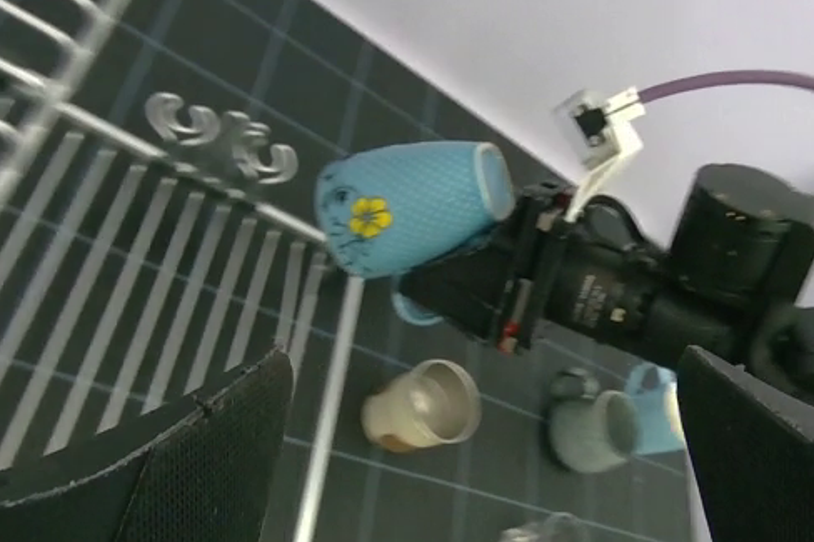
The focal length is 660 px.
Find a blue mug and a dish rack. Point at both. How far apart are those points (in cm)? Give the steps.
Blue mug: at (394, 205), depth: about 39.1 cm
Dish rack: at (87, 219), depth: about 51.7 cm
Gap in the image plane: about 26.5 cm
Depth gap = 51.7 - 39.1 = 12.6 cm
Total distance = sqrt(gap in the image plane^2 + depth gap^2) = sqrt(26.5^2 + 12.6^2) = 29.3 cm
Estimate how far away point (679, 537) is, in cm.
92.2
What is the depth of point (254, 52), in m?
0.691
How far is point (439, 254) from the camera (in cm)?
41.6
